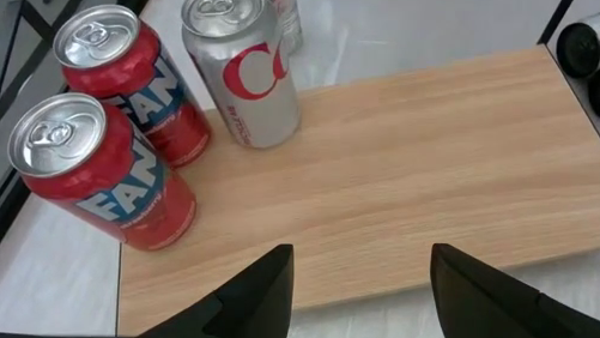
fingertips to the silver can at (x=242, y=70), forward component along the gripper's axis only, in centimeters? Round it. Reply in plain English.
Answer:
Moving straight along its axis, the tool tip reaches the level of the silver can at (x=242, y=70) after 17cm.
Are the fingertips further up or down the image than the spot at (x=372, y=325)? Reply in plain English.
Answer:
In the image, the fingertips appear further up.
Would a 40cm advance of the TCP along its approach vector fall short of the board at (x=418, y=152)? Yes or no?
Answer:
no
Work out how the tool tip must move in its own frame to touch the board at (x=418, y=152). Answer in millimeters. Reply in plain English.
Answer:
The fingertips will meet the board at (x=418, y=152) after a gripper-frame move of 67mm to the right, 23mm down and 216mm forward.
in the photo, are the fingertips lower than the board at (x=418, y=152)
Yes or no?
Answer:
Yes.
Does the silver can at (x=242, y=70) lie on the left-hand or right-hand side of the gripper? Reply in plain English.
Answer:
To reach the silver can at (x=242, y=70), the hand has to go left.
